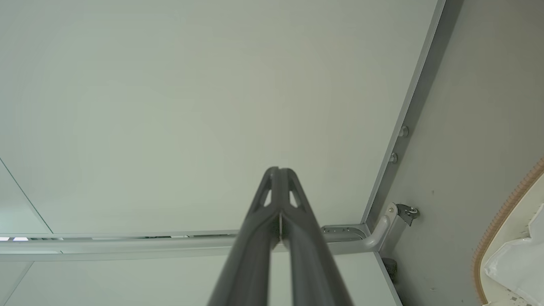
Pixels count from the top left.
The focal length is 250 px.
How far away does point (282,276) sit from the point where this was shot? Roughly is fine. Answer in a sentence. The camera is 0.71 metres from point (282,276).
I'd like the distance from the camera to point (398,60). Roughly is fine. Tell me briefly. Approximately 0.57 metres.
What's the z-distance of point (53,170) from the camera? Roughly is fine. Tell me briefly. Depth: 0.67 metres.
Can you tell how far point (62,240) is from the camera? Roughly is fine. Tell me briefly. Roughly 0.78 metres.
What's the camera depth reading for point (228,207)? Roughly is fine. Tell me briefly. Close to 0.80 metres.
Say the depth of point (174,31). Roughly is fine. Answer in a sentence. It's roughly 0.53 metres from the lens.
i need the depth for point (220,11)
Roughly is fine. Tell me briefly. Somewhere near 0.51 metres.
